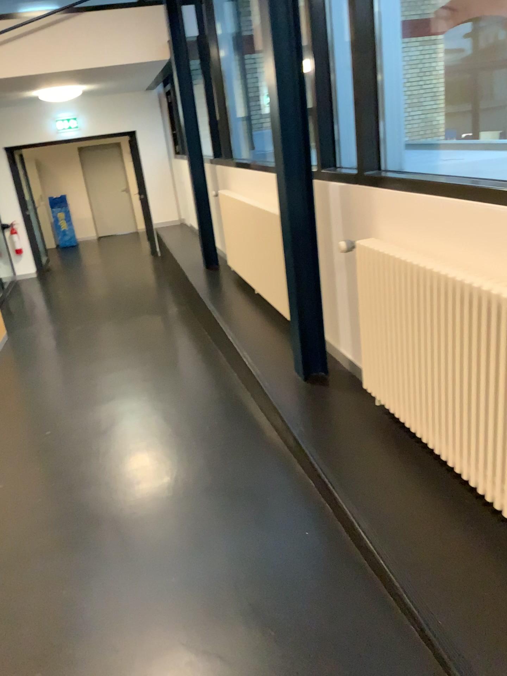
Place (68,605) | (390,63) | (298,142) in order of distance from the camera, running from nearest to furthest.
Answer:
(68,605)
(390,63)
(298,142)

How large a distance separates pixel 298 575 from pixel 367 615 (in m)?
0.29

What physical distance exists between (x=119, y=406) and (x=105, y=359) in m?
1.14

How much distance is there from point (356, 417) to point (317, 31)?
73.1 inches

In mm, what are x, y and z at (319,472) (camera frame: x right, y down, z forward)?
(287, 606, 2402)

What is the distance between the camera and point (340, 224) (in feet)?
9.57

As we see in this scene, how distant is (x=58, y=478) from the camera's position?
2.94 metres

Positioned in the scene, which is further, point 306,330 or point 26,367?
point 26,367

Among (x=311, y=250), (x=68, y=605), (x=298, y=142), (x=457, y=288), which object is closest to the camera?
(x=457, y=288)

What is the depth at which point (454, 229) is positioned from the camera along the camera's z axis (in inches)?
79.2

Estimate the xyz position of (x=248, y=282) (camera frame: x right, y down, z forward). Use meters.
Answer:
(-0.03, -0.41, 4.77)

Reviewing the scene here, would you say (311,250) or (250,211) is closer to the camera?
(311,250)

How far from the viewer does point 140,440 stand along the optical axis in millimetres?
3244

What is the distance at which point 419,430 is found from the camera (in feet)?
7.64

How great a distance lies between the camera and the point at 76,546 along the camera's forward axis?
2.32m

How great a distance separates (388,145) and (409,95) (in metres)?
0.23

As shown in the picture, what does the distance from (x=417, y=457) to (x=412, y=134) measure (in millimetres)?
1486

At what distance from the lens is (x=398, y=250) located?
7.66 ft

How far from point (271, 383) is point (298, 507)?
967 mm

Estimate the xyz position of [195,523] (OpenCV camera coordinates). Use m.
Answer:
(-0.24, 0.81, 2.36)

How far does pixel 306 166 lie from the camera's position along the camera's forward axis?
291cm

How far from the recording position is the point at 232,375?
4047 mm

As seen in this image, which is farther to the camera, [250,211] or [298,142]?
[250,211]
